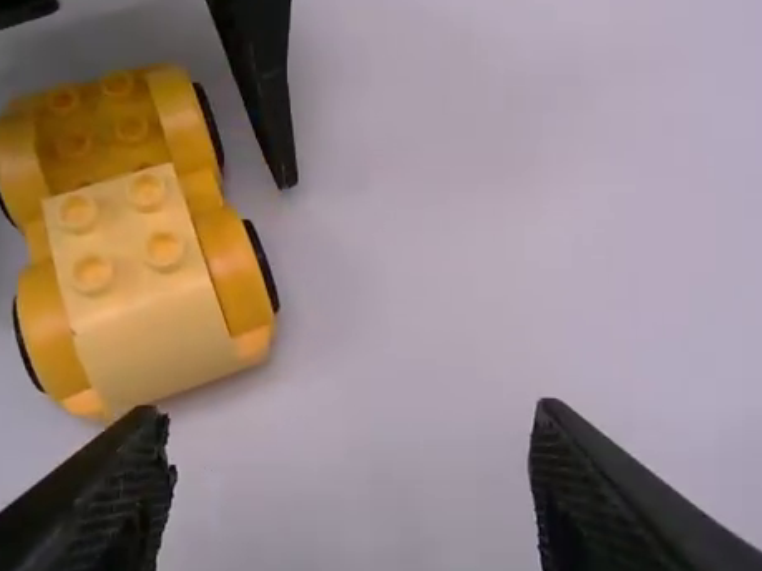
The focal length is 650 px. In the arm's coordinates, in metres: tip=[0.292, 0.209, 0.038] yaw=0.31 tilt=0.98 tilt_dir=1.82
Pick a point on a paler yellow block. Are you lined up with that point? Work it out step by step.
Paler yellow block: pixel (146, 299)
Going straight down, the gripper lands at: (327, 494)
Gap right in the picture: about -0.043 m
Gap up in the picture: about 0.037 m
Picture right, in the arm's axes = (cos(yaw), sin(yaw)) = (cos(0.31), sin(0.31)) = (0.952, 0.305)
Picture up, in the arm's axes = (-sin(yaw), cos(yaw)) = (-0.305, 0.952)
Move = gap right * picture right + gap up * picture up = -0.043 * (0.952, 0.305) + 0.037 * (-0.305, 0.952) = (-0.052, 0.022) m
Goal = tip + move = (0.292, 0.209) + (-0.052, 0.022) = (0.240, 0.231) m
Distance to move = sqrt((-0.052)^2 + 0.022^2) = 0.056 m
Lined up (within 0.02 m)? 0.056 >= 0.02, so no
